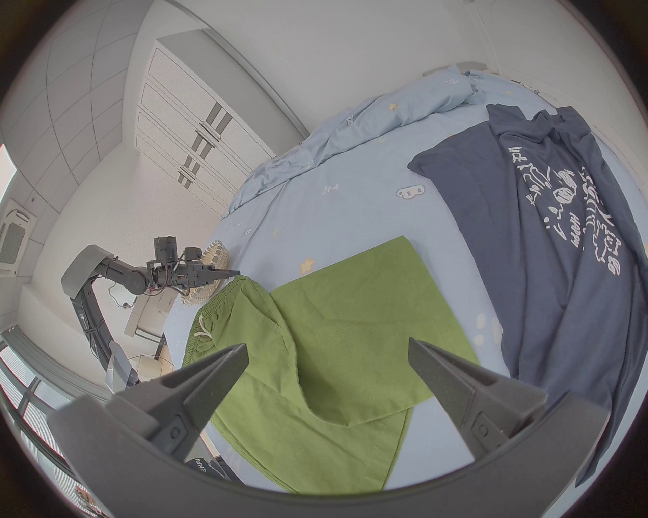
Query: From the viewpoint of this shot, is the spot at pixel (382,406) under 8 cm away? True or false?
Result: false
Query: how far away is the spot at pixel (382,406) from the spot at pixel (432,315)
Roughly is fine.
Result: approx. 0.11 m
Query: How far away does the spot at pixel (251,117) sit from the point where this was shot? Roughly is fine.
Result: approx. 1.06 m
